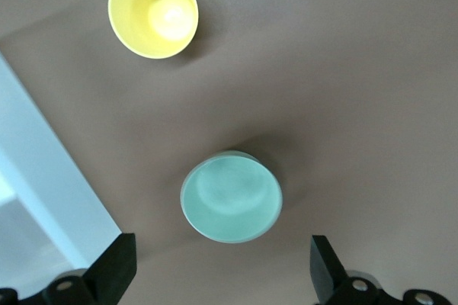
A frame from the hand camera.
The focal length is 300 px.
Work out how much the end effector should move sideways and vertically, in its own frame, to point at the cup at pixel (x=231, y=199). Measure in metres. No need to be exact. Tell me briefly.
Move 0.01 m left and 0.06 m down.

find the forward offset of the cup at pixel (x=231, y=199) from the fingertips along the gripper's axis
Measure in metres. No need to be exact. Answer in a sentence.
Ignoring sideways offset, the cup at pixel (x=231, y=199) is ahead of the fingertips along the gripper's axis by 0.24 m.

